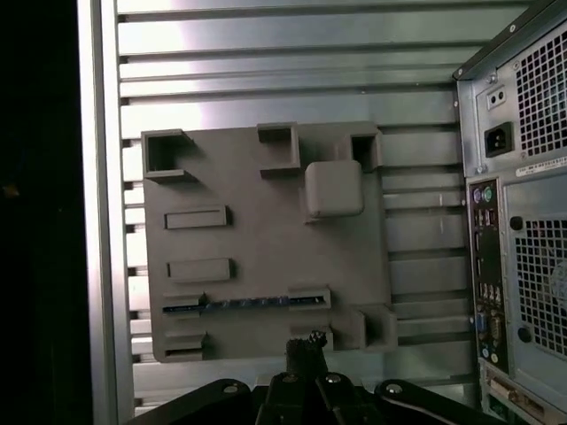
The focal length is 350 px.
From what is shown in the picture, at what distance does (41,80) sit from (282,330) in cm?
123.7

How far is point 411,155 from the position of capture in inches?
13.01

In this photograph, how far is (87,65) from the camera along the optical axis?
324mm

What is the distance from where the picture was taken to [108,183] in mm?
322

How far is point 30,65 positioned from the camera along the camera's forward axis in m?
1.11

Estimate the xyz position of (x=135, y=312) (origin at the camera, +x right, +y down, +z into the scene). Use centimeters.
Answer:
(-13.5, 8.7, 32.1)

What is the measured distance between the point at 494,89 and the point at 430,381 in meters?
0.27

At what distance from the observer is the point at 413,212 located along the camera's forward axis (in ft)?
1.08

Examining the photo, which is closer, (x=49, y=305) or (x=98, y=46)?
(x=98, y=46)

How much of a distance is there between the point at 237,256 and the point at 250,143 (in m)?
0.10

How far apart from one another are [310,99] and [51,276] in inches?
44.48

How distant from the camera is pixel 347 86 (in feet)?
1.08

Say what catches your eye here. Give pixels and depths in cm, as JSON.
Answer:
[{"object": "upright post", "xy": [334, 188], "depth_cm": 18.1}, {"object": "grey fixture plate", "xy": [266, 230], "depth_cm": 31.7}]

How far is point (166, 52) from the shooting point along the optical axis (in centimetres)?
32.9

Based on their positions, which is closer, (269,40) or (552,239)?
(552,239)

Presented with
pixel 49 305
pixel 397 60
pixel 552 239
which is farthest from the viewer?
pixel 49 305

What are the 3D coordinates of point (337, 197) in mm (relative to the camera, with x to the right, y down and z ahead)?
(28, -10, 181)

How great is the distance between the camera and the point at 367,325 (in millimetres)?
302
